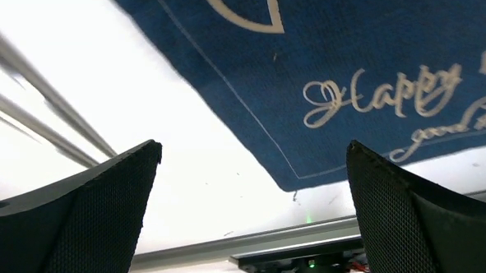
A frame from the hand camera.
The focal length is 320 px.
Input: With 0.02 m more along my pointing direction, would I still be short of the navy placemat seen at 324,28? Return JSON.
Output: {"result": true}
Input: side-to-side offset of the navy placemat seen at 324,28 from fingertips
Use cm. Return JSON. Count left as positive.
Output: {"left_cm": -3}
